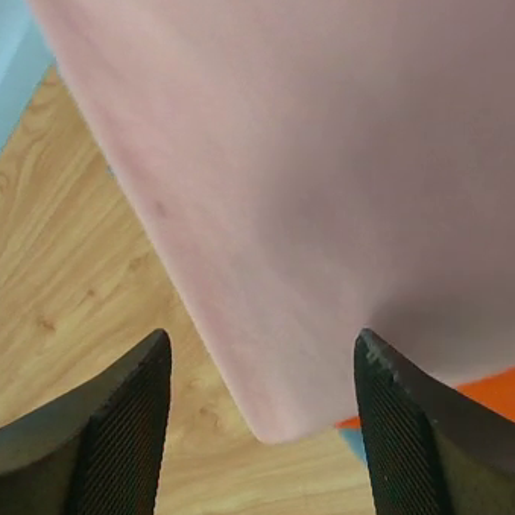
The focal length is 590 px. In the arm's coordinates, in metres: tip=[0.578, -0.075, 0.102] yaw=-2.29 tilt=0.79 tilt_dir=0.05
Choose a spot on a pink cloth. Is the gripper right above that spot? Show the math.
Pink cloth: at (459, 129)
Spot straight below the gripper: (341, 296)
Offset right in the image ≈ 0.030 m
Offset up in the image ≈ 0.052 m
Image right, in the arm's axes = (cos(yaw), sin(yaw)) = (cos(-2.29), sin(-2.29)) = (-0.659, -0.752)
Image up, in the arm's axes = (-sin(yaw), cos(yaw)) = (0.752, -0.659)
Move = offset right · image right + offset up · image up = 0.030 · (-0.659, -0.752) + 0.052 · (0.752, -0.659) = (0.019, -0.057) m
Goal = tip + move = (0.578, -0.075) + (0.019, -0.057) = (0.597, -0.132) m
Length of the move = √(0.019² + (-0.057)²) = 0.060 m
Lined up (within 0.02 m)? 0.060 ≥ 0.02, so no
